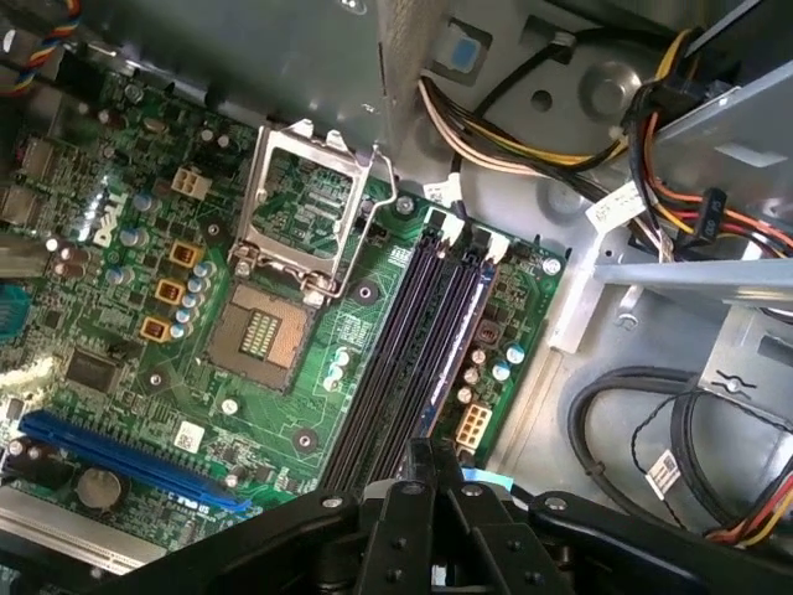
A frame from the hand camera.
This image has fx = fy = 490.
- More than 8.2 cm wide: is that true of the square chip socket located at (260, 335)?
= nope
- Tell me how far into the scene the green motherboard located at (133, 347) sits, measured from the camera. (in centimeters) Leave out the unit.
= 22.5
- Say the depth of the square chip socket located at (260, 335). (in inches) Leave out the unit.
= 8.8
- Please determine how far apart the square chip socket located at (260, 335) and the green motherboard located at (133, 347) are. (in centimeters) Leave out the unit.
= 6.0
